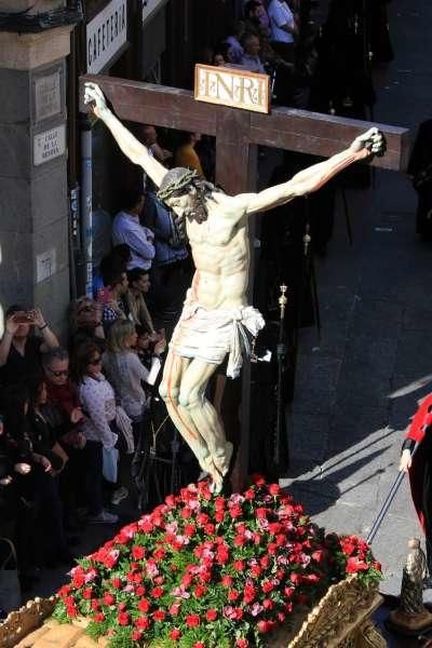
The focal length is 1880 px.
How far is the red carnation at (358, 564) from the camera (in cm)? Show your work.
Opposite edges: (345, 566), (368, 566)
Physical size ≈ 13.2 cm
Size in the image = 368 - 345 = 23 px
Depth = focal length * physical size / size in the image = 1880 * 13.2 / 23 = 1079.0 cm
